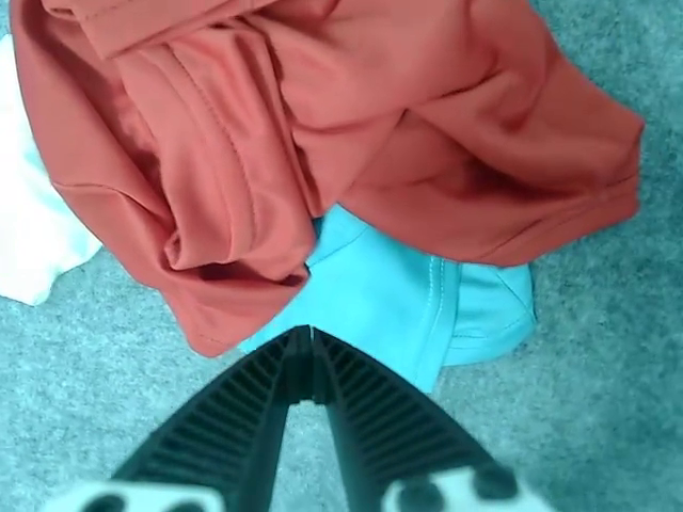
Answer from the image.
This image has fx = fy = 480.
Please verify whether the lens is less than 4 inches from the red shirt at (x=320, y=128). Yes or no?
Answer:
No.
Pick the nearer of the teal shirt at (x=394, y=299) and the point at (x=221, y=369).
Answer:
The teal shirt at (x=394, y=299).
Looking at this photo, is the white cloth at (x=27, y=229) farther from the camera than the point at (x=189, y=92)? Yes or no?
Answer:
Yes.
